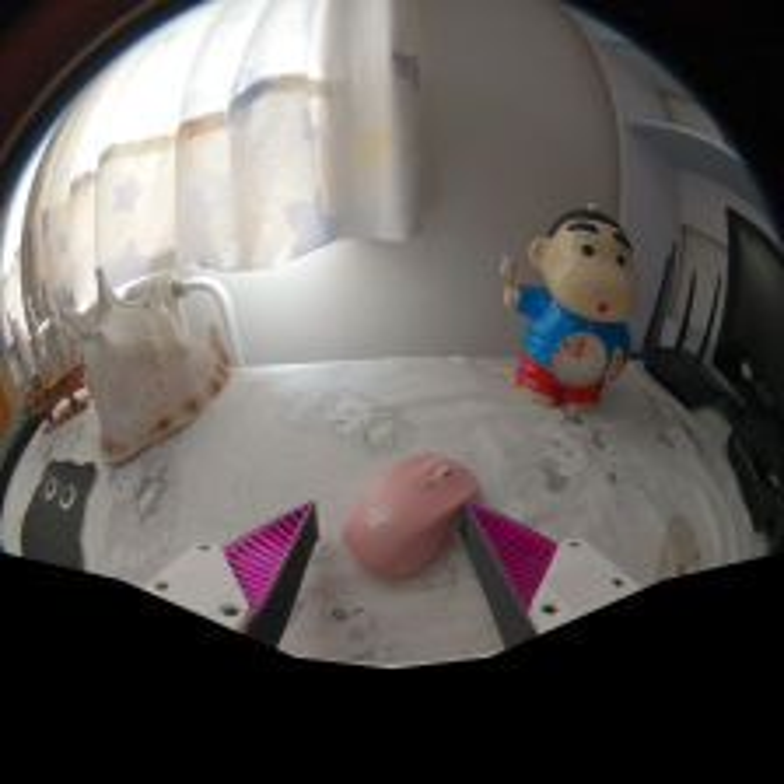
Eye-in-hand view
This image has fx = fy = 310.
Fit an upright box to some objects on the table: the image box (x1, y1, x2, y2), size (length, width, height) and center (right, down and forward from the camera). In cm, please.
1. pink computer mouse: [343, 452, 480, 578], [9.4, 6.0, 3.0], [1.3, 8.4, 19.8] cm

